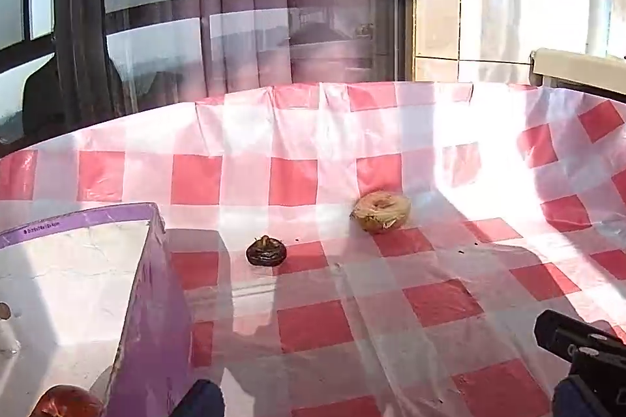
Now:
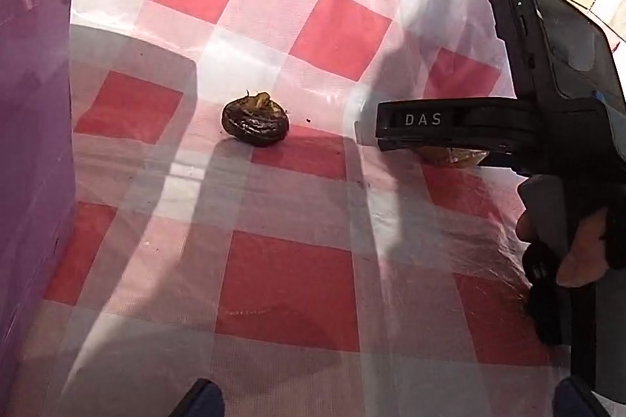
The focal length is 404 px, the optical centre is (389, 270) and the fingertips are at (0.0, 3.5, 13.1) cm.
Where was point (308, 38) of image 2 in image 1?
[275, 192]
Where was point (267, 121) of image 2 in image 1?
[273, 250]
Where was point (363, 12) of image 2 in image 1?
[299, 162]
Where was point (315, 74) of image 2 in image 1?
[288, 210]
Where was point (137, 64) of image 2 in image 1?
[186, 244]
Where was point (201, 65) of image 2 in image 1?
[221, 232]
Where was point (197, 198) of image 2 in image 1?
[251, 302]
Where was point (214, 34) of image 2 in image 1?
[220, 211]
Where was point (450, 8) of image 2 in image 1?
[347, 134]
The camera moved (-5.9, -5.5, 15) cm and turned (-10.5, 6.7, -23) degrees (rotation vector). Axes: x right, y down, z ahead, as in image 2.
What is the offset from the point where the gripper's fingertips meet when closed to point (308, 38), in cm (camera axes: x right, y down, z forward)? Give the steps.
Same point in image 1: (275, 192)
Lens distortion: too large to triangulate
Depth by eye ~ 23.9 cm
Right of the camera ~ -5.5 cm
Down from the camera ~ -15.9 cm
From the fingertips = (right, down, depth) - fingertips = (-5.5, -15.9, 23.9) - (0.0, 3.5, 13.1) = (-5.5, -19.4, 10.8) cm
Between the fingers? no
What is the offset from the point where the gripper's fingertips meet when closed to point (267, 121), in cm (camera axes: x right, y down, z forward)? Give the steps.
Same point in image 1: (273, 250)
Lens distortion: too large to triangulate
Depth by eye ~ 21.1 cm
Right of the camera ~ -6.9 cm
Down from the camera ~ -8.5 cm
From the fingertips = (right, down, depth) - fingertips = (-6.9, -8.5, 21.1) - (0.0, 3.5, 13.1) = (-6.9, -12.0, 8.0) cm
Between the fingers? no
